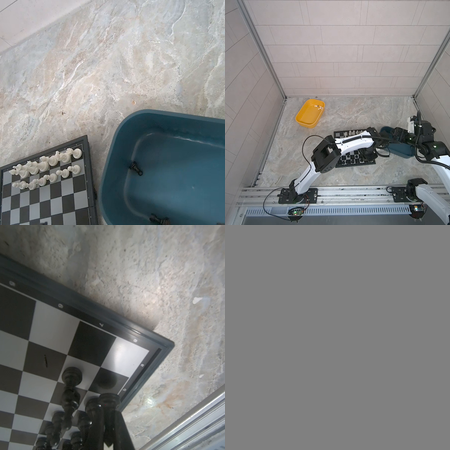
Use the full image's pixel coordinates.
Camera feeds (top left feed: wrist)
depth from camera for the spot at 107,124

347 millimetres

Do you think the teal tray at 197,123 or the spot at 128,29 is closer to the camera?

the teal tray at 197,123

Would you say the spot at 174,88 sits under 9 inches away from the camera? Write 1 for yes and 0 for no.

0

